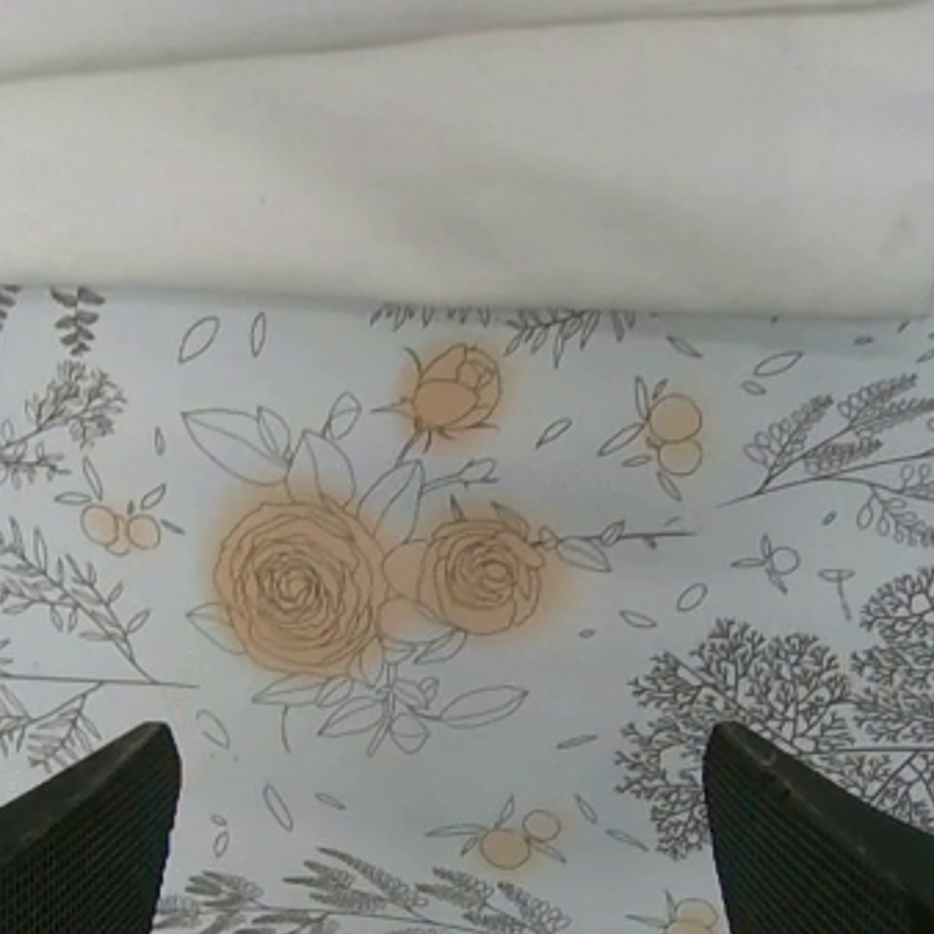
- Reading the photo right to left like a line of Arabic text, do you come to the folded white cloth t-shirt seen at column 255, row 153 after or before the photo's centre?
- After.
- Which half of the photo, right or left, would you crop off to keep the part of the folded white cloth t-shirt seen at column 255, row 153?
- Right.
